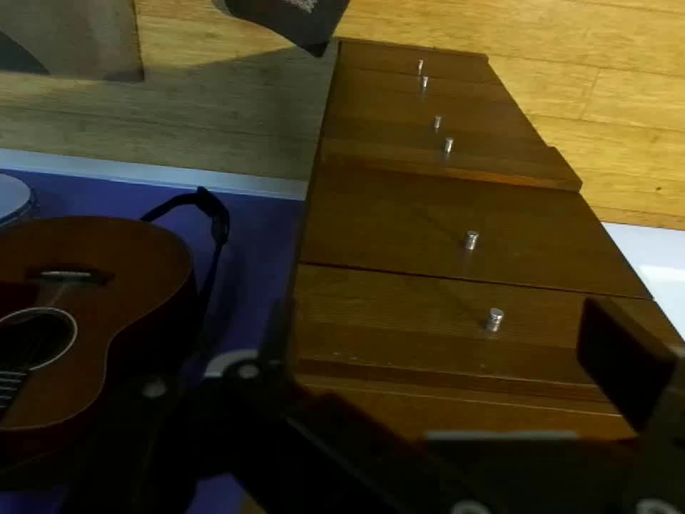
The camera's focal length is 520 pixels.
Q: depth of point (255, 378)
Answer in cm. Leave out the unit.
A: 11.4
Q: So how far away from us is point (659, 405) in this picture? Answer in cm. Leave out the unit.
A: 9.7
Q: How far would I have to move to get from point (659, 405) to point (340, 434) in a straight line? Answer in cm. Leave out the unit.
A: 6.0
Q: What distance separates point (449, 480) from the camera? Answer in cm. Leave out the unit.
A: 7.6
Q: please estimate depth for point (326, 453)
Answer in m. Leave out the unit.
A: 0.085
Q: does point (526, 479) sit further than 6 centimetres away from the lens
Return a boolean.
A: True
